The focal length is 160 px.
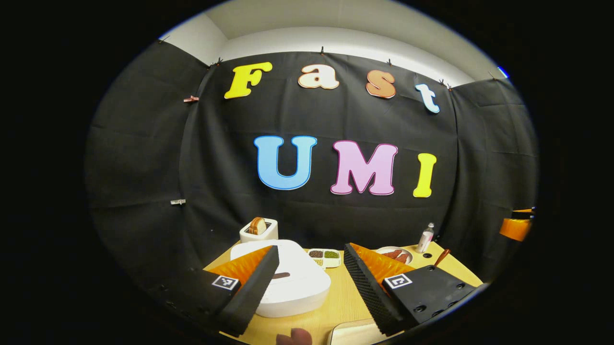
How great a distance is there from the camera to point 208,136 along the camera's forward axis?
2.475 feet

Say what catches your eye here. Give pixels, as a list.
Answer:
- wooden table (343, 302)
- white rice cooker (297, 280)

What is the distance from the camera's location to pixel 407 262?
51.8cm

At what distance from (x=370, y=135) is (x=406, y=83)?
56.6 centimetres

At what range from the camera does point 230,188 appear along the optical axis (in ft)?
2.54

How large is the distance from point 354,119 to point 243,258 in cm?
80.5

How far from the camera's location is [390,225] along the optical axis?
2.430 ft

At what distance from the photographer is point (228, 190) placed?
775 millimetres

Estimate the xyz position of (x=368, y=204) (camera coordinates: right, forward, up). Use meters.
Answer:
(0.316, 0.742, -0.164)

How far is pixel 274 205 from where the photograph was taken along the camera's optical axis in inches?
30.33

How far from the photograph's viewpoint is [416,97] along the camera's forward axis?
678 millimetres

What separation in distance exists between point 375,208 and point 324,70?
95.0cm

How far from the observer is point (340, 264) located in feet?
1.87

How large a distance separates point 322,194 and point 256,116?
0.59m

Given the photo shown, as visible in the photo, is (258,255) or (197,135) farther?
(197,135)

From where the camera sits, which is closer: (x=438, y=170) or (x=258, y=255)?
(x=258, y=255)

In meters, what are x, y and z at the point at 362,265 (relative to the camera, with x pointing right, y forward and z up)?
(0.038, 0.084, -0.069)
